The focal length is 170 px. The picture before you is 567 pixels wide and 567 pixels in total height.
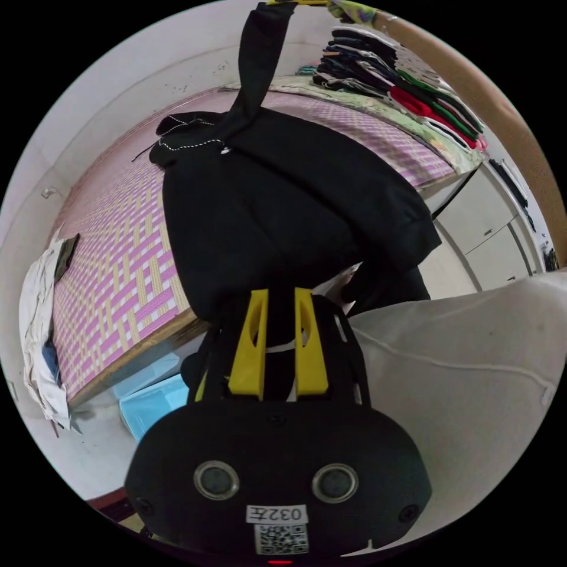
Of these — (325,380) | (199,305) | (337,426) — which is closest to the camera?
(337,426)

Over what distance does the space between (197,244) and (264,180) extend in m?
0.113

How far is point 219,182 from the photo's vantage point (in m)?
0.180

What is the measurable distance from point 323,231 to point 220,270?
4.36 inches

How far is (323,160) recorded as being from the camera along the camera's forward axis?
0.177m

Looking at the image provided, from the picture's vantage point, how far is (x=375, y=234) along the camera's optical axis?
159 mm

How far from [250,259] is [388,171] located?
8.88 inches

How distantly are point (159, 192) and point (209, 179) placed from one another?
12.9 cm

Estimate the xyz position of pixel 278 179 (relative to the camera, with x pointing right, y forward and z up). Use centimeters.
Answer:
(-0.9, 18.1, 13.8)

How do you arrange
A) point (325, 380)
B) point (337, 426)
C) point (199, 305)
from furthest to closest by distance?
point (199, 305) → point (325, 380) → point (337, 426)

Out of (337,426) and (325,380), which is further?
(325,380)

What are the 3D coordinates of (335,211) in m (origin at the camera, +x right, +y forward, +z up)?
(0.055, 0.168, 0.087)

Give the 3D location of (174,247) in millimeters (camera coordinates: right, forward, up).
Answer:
(-124, 158, 47)

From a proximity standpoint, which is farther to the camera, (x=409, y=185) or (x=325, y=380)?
(x=409, y=185)

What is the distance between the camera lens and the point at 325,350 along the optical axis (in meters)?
0.078

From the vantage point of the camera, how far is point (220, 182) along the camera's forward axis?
0.181 metres

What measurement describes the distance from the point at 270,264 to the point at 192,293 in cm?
8.0

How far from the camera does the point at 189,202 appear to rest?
173mm

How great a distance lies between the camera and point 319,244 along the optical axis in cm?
16.3

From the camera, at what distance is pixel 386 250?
0.163 meters

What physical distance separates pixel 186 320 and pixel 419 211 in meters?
0.294

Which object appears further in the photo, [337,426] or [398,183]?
[398,183]

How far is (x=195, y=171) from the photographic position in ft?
0.620
